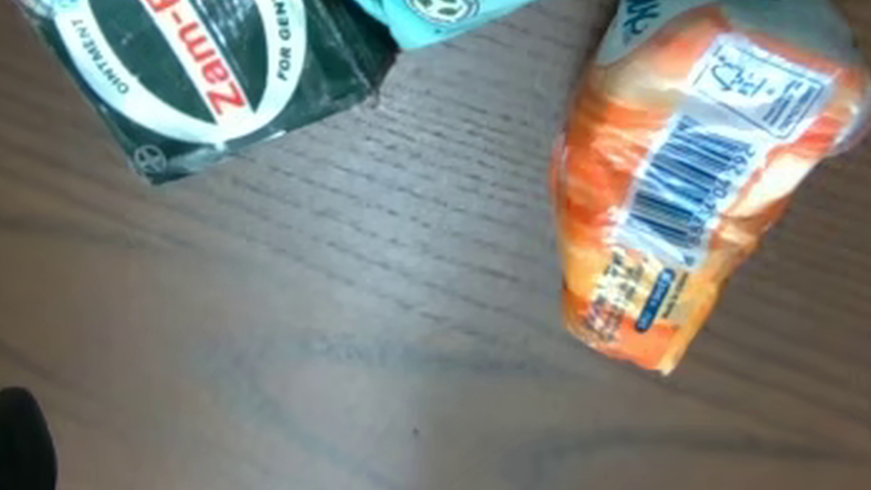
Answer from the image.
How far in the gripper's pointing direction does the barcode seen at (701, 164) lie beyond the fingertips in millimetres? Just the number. 48
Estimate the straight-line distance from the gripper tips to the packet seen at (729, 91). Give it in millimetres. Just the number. 69
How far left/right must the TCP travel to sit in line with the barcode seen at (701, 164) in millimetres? 43 to the right
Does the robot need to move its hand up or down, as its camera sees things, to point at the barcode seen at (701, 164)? up
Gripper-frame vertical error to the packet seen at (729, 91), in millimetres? 25 up
